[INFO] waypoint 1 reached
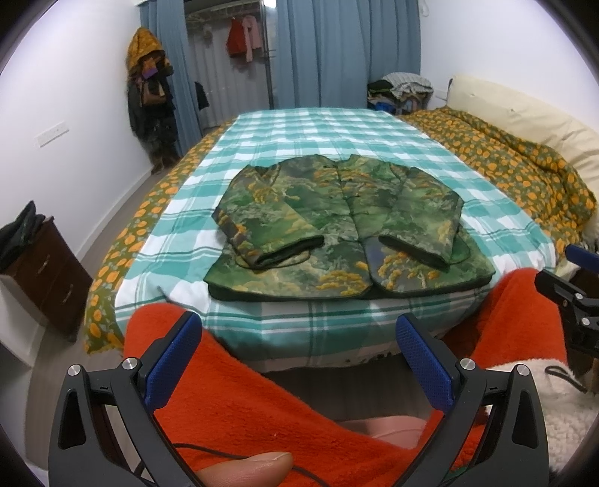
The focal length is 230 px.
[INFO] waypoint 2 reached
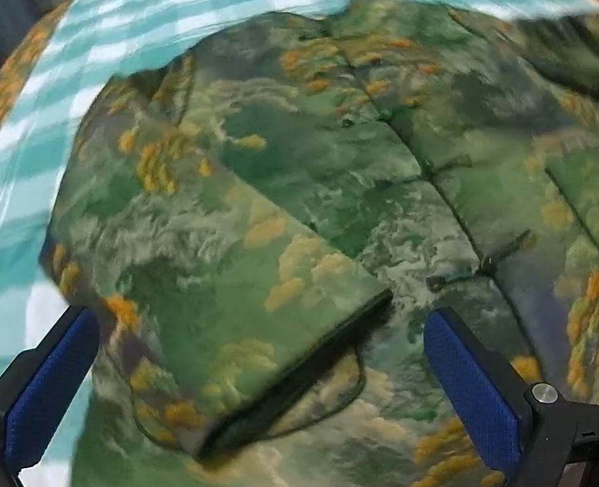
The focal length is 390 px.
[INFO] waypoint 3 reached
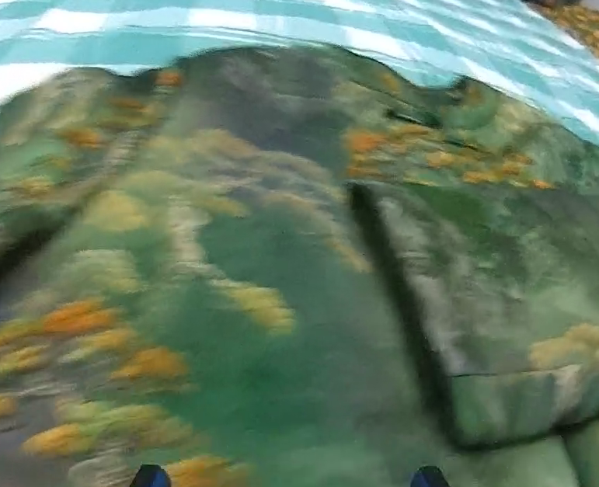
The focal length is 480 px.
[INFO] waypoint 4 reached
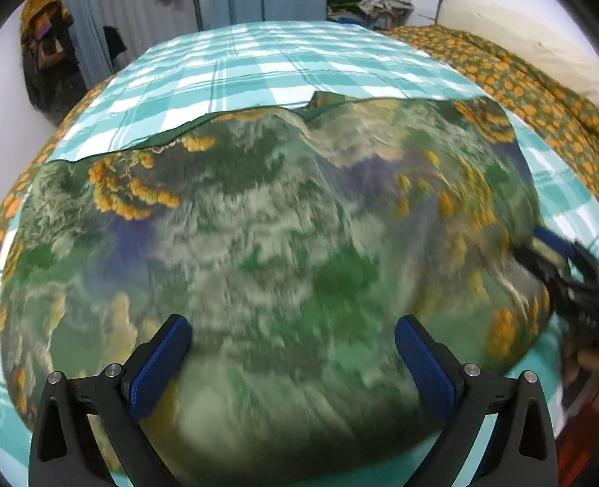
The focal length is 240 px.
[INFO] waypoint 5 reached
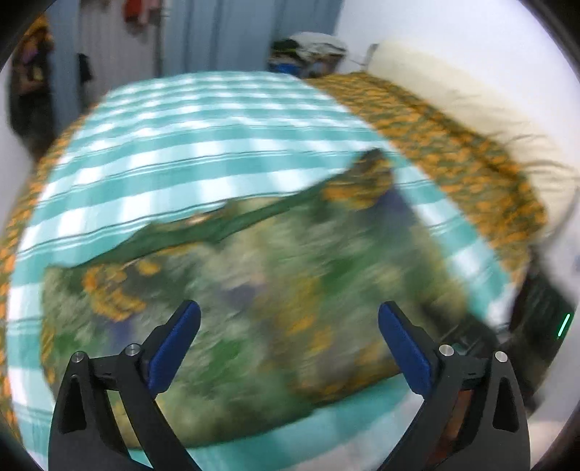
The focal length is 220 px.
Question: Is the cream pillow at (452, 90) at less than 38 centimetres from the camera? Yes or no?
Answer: No.

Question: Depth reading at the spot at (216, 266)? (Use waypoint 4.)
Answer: Approximately 12.4 centimetres.

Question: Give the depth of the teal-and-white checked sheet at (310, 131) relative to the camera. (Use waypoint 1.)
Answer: Approximately 114.7 centimetres.

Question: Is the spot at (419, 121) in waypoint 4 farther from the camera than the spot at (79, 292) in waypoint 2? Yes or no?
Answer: No.

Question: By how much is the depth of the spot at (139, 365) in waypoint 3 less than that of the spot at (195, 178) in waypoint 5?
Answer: 29.5 centimetres.

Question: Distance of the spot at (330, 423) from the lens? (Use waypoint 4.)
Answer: Approximately 8.4 centimetres.

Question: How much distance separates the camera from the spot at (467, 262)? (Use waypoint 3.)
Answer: Approximately 21.1 centimetres.

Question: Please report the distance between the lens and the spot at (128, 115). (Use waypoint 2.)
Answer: Approximately 34.3 centimetres.

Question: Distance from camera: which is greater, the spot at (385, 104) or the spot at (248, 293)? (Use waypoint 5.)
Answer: The spot at (385, 104).

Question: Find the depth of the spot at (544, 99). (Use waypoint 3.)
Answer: Approximately 59.0 centimetres.

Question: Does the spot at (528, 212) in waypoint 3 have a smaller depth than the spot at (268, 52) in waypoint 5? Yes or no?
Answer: Yes.

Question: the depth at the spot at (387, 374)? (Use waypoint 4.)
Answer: Approximately 9.7 centimetres.

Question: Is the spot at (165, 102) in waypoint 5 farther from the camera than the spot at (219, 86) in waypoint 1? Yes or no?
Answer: No.

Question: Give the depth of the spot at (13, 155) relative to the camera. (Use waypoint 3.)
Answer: Approximately 23.1 centimetres.

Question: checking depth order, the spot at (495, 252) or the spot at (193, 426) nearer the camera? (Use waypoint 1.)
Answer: The spot at (193, 426).

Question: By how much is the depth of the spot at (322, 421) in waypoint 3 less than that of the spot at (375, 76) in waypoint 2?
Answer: 25.1 centimetres.

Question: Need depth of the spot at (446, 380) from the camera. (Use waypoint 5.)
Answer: Approximately 4.8 centimetres.

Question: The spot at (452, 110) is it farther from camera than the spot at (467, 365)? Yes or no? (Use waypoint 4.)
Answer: Yes.

